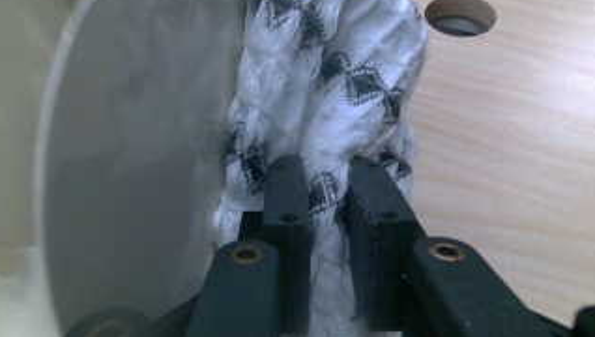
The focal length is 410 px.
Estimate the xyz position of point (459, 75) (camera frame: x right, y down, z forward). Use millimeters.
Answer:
(105, -60, 267)

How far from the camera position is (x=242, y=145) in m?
0.106

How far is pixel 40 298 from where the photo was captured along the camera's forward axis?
209mm

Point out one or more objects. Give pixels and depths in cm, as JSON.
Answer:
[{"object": "white cloth", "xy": [330, 73], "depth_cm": 11.4}]

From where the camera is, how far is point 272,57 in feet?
0.343

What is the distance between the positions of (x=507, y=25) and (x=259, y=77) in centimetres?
25.4

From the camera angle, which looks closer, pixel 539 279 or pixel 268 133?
pixel 268 133

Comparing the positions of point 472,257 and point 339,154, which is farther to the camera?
point 339,154

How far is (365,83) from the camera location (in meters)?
0.112

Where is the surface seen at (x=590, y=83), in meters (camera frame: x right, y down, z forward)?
(0.180, -0.052, 0.254)

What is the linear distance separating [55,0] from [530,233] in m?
0.231

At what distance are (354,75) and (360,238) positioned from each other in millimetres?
49

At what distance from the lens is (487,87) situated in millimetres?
259

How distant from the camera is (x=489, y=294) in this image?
0.196 feet

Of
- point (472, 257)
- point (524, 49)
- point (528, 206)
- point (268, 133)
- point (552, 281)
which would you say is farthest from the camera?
point (524, 49)

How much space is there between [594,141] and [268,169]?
0.219 m

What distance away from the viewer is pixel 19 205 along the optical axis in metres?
0.117

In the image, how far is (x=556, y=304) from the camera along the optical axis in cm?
18.6
